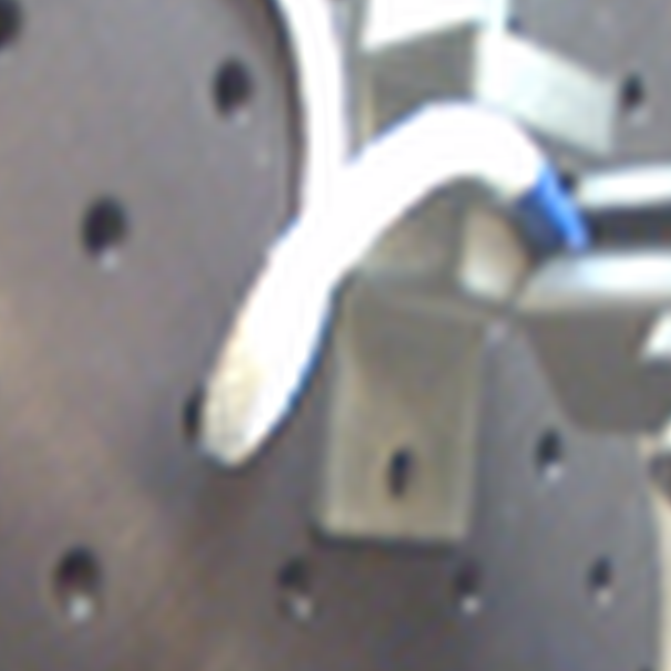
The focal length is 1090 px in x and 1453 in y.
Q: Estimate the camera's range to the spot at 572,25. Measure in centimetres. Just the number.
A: 19.1
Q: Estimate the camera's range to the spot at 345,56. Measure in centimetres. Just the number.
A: 16.1
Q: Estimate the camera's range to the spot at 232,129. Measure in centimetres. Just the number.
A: 15.0
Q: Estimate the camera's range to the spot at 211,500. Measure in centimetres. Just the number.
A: 15.0
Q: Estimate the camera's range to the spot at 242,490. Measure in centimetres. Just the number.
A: 15.3
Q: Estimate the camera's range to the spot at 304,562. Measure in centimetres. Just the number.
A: 16.3
